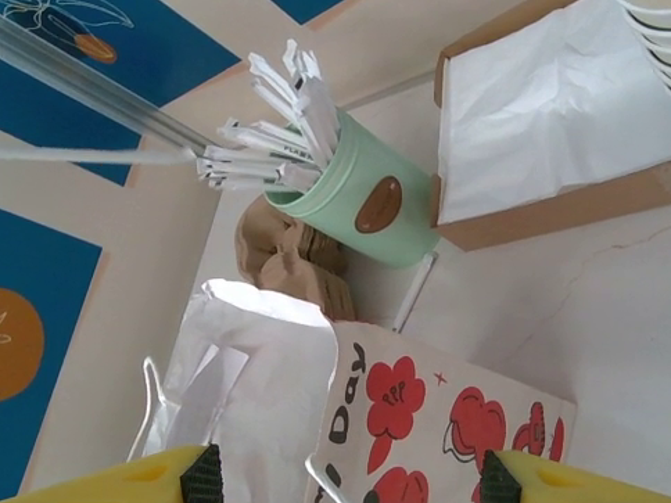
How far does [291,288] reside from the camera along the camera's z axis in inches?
22.03

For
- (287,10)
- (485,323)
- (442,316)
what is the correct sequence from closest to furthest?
(485,323) → (442,316) → (287,10)

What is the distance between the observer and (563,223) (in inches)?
17.44

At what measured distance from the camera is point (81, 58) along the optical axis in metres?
0.833

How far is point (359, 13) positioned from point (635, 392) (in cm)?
47.6

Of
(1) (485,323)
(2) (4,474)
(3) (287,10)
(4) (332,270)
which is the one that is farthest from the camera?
(2) (4,474)

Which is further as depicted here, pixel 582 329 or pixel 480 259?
pixel 480 259

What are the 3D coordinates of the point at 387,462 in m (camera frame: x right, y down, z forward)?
(0.024, 0.098, 0.249)

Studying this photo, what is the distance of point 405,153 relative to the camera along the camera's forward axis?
2.083 ft

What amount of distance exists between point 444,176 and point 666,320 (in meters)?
0.222

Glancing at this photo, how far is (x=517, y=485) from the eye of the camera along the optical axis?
2.90 inches

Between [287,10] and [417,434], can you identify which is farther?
[287,10]

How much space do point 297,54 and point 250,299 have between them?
25.8 centimetres

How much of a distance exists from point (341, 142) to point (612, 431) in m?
0.298

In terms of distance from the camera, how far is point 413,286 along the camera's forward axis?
0.544 m

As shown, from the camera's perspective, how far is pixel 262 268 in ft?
1.909

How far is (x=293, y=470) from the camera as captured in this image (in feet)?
1.215

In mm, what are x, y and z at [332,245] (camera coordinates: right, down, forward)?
(-3, -5, 591)

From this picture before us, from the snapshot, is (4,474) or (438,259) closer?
(438,259)

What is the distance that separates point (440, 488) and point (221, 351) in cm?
14.4

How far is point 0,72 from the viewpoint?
798mm

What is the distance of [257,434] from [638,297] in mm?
287

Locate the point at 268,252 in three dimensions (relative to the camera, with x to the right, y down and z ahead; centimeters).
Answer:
(-7.7, 0.2, 63.1)
